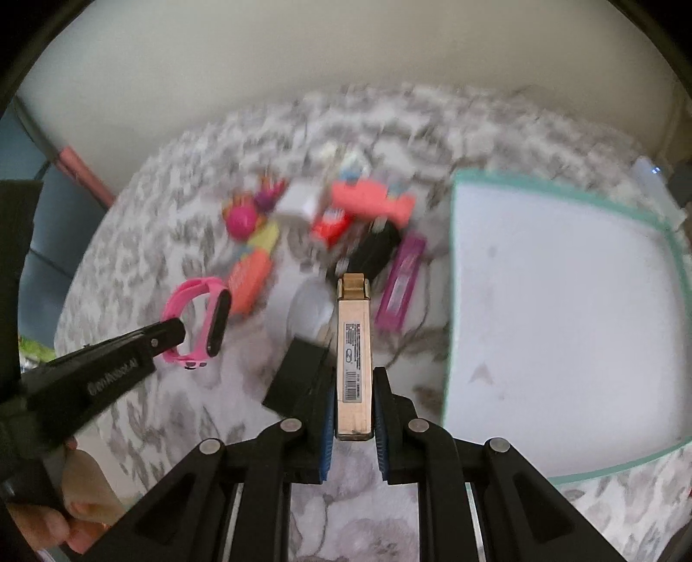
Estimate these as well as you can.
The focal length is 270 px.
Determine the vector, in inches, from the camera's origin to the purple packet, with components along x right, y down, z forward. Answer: 1.4, -0.7, 7.5
